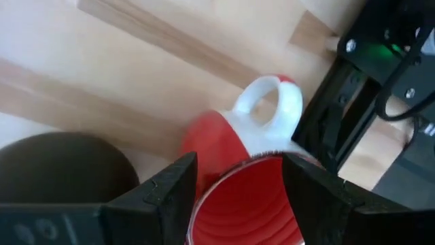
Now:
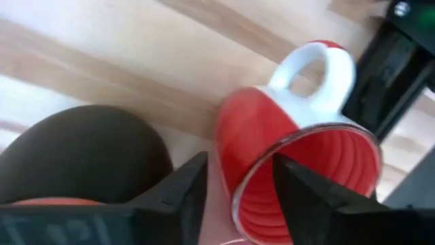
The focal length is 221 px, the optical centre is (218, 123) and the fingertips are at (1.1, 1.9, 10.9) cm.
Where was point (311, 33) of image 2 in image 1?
[275, 62]
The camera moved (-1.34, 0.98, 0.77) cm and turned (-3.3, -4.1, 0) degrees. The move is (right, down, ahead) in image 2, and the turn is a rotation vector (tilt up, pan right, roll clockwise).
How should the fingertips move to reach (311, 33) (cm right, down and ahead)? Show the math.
Same point in image 1: (275, 62)
Lens distortion: small
Corrected for the turn = (275, 62) rotated by (3.3, 4.1, 0) degrees = (293, 47)
Parallax in x = 293 − 311 = -18 px
Pixels from centre = 293 − 218 = 75 px
Depth = (focal length × move right − pixels from centre × move ahead) / parallax = (221 × (-1.34) − 75 × 0.77) / (-18) = (-296.14 − 57.75) / (-18) = -353.89 / (-18) = 19.7 cm
Right of the camera ≈ 8.4 cm
Down from the camera ≈ -8.2 cm
Offset = (right, down, depth) − fingertips = (8.4, -8.2, 19.7) − (1.1, 1.9, 10.9) = (7.3, -10.1, 8.8) cm
Between the fingers? no
